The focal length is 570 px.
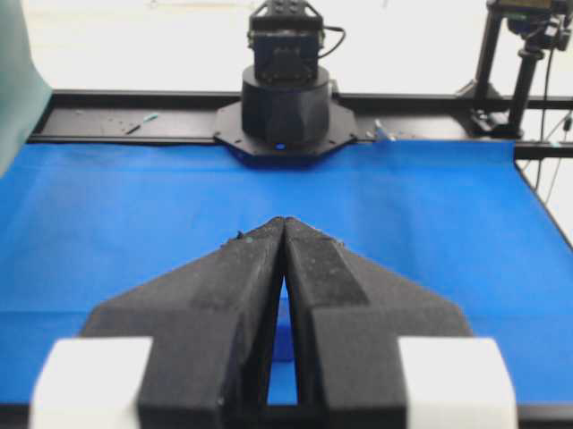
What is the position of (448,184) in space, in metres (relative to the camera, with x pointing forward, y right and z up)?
(0.737, 0.223, 0.034)

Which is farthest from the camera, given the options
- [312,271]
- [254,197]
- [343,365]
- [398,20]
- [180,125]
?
[398,20]

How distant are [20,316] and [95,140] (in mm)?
334

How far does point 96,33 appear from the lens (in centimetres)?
284.3

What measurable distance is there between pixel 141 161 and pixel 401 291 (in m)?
0.707

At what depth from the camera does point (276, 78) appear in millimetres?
766

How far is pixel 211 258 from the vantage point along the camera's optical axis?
121 millimetres

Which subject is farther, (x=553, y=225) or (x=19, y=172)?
(x=19, y=172)

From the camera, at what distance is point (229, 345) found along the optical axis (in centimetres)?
9.0

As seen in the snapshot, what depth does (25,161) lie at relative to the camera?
30.58 inches

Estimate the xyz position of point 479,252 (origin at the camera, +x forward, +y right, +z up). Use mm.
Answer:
(623, 222, -46)

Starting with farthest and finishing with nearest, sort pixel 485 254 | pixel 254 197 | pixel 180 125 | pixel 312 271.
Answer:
pixel 180 125
pixel 254 197
pixel 485 254
pixel 312 271

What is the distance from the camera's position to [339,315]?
0.300 ft

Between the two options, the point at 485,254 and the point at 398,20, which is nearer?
the point at 485,254

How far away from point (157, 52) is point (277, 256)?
2.636m

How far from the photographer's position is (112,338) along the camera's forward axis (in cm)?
8.5

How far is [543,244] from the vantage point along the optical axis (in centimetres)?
63.6

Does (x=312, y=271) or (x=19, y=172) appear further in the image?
(x=19, y=172)

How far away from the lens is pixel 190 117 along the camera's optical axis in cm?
90.7

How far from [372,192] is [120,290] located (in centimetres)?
33.2

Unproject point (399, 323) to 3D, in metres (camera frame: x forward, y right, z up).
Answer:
(0.089, 0.019, -0.018)

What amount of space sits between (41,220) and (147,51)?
83.58 inches

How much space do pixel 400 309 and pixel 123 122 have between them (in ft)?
2.796
